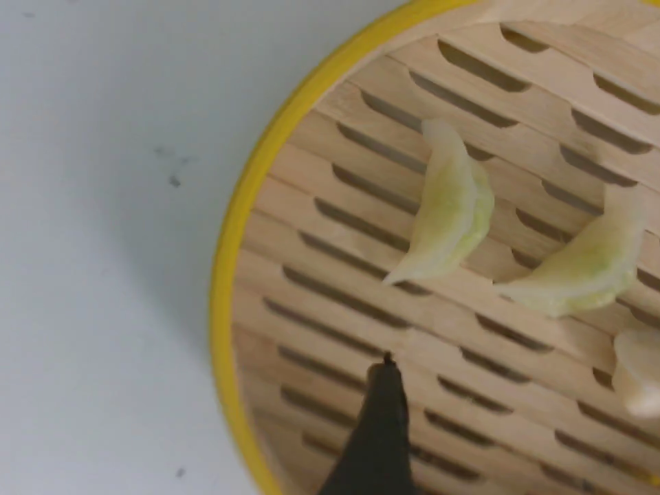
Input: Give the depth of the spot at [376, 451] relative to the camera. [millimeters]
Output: 85mm
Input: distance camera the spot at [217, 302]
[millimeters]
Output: 196mm
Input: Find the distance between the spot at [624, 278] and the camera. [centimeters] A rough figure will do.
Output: 23cm
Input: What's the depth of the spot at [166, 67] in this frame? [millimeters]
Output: 247mm
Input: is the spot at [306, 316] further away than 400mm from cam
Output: no
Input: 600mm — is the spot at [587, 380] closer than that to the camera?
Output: yes
